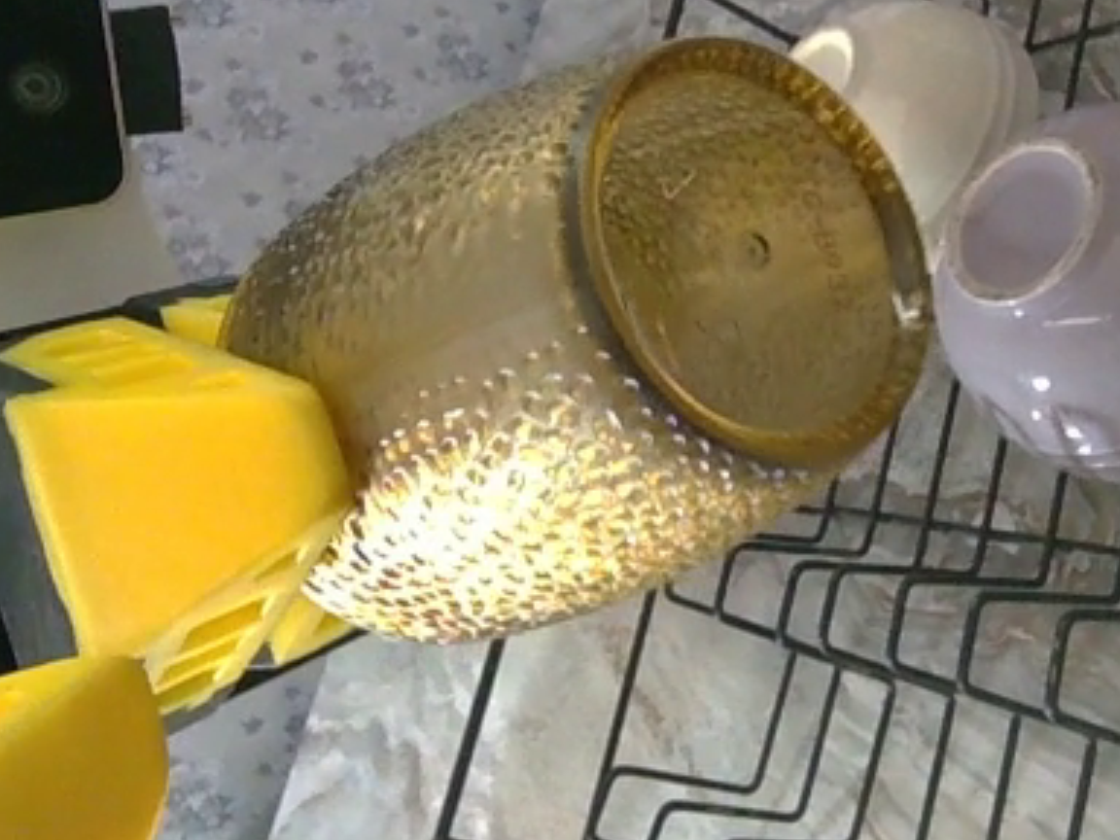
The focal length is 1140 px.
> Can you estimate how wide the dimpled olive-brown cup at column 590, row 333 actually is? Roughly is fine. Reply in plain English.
About 7 centimeters across.
